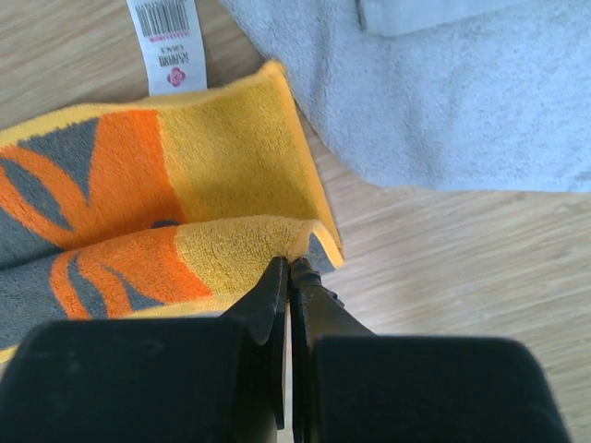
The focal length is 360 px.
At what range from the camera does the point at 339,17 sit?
0.154 m

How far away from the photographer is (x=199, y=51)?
17.3 centimetres

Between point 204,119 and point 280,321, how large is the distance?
0.132 m

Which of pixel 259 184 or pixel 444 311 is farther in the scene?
pixel 444 311

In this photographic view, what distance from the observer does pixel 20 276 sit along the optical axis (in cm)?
20.7

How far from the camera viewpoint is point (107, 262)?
0.627 feet

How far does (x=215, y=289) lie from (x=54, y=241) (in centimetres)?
11.3

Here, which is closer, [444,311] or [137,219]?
[137,219]

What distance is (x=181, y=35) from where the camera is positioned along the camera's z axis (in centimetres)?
17.0

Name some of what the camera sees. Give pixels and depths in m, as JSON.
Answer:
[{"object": "orange towel", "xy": [212, 167], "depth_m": 0.194}, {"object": "grey towel", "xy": [443, 92], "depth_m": 0.177}]

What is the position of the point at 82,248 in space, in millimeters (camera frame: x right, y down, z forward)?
(-121, 16, 203)

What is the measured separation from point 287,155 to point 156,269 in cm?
8.9

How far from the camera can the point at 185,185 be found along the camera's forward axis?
199mm

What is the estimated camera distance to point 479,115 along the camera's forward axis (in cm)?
18.4

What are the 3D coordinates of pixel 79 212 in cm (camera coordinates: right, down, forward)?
(-12.5, -0.5, 20.7)

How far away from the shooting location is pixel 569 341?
26.5 centimetres

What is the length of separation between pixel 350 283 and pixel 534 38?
163 mm
